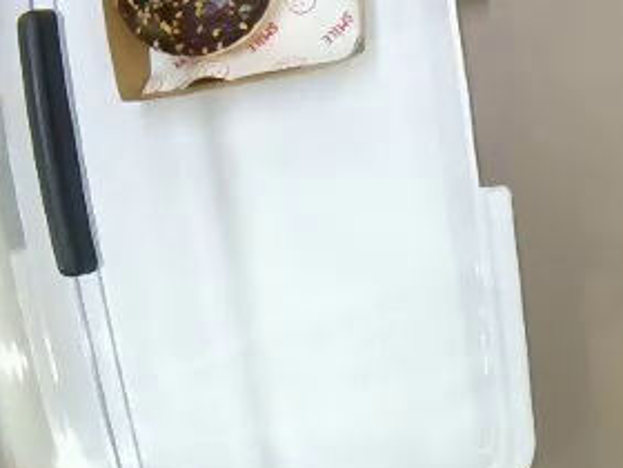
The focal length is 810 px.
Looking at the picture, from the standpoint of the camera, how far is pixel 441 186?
1.401 feet

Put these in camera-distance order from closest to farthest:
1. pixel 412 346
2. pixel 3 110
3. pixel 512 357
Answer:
pixel 512 357 < pixel 412 346 < pixel 3 110

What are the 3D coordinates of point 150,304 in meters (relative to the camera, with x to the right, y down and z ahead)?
(-0.099, 0.042, 0.488)

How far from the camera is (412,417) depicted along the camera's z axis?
0.452 m

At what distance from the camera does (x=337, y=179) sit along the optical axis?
0.444 metres

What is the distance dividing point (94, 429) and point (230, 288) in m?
0.139

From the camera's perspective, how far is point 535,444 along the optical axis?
0.437 metres

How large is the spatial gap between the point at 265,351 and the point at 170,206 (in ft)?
0.336

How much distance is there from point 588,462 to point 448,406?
0.290ft

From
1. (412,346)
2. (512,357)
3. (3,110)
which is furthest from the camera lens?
(3,110)

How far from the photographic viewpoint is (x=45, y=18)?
0.865ft

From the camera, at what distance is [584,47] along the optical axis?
40.0cm

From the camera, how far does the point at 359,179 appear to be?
44.0 cm

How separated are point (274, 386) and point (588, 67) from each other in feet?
0.832

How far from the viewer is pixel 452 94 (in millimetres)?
417

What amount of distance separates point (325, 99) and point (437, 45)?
67mm

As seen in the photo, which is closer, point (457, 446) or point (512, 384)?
point (512, 384)

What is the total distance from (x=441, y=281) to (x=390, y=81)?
11.2 centimetres

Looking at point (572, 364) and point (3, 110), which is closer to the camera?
point (572, 364)

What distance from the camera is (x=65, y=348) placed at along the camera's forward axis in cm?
50.2

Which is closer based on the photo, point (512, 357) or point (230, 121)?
point (512, 357)

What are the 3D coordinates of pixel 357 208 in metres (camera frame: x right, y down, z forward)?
(0.025, -0.014, 0.443)

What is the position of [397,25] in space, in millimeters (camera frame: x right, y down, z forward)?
(44, -111, 419)
